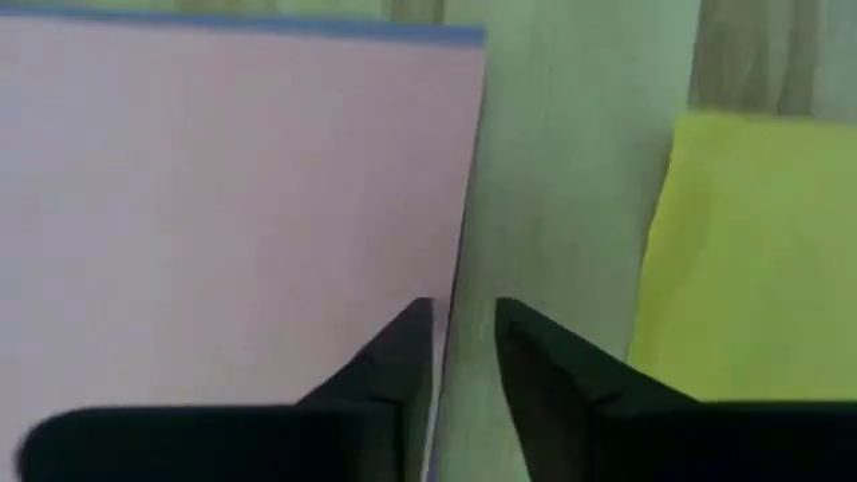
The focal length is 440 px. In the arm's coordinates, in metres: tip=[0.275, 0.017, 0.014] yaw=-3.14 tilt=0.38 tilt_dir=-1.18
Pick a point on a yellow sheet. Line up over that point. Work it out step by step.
Yellow sheet: at (745, 328)
Going straight down, the gripper lands at: (477, 303)
Offset right in the picture ≈ 0.080 m
Offset up in the picture ≈ -0.006 m
Picture right, in the arm's axes = (cos(yaw), sin(yaw)) = (cos(-3.14), sin(-3.14)) = (-1.000, -0.002)
Picture up, in the arm's axes = (-sin(yaw), cos(yaw)) = (0.002, -1.000)
Move = offset right · picture right + offset up · picture up = 0.080 · (-1.000, -0.002) + (-0.006) · (0.002, -1.000) = (-0.080, 0.006) m
Goal = tip + move = (0.275, 0.017) + (-0.080, 0.006) = (0.195, 0.023) m
Length of the move = √((-0.080)² + 0.006²) = 0.080 m
Lined up to begin with (within 0.02 m)? 0.080 ≥ 0.02, so no
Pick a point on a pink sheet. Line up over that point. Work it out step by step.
Pink sheet: at (236, 165)
Going straight down, the gripper lands at: (477, 303)
Offset right in the picture ≈ -0.077 m
Offset up in the picture ≈ 0.046 m
Picture right, in the arm's axes = (cos(yaw), sin(yaw)) = (cos(-3.14), sin(-3.14)) = (-1.000, -0.002)
Picture up, in the arm's axes = (-sin(yaw), cos(yaw)) = (0.002, -1.000)
Move = offset right · picture right + offset up · picture up = -0.077 · (-1.000, -0.002) + 0.046 · (0.002, -1.000) = (0.077, -0.046) m
Goal = tip + move = (0.275, 0.017) + (0.077, -0.046) = (0.352, -0.029) m
Length of the move = √(0.077² + (-0.046)²) = 0.090 m
Lined up to begin with (within 0.02 m)? 0.090 ≥ 0.02, so no
